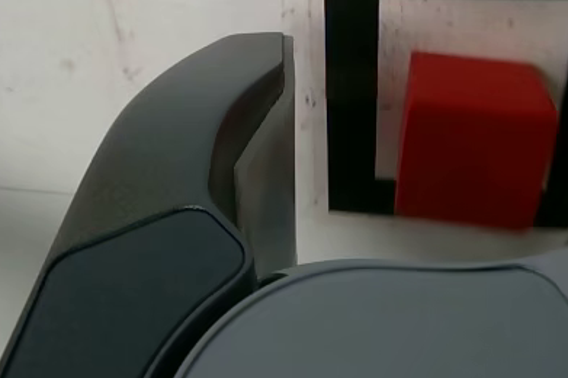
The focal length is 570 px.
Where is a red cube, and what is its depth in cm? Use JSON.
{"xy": [478, 117], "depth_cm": 15.7}
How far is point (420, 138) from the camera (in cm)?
16.4
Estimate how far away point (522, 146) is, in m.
0.16
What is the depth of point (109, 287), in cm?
6.8
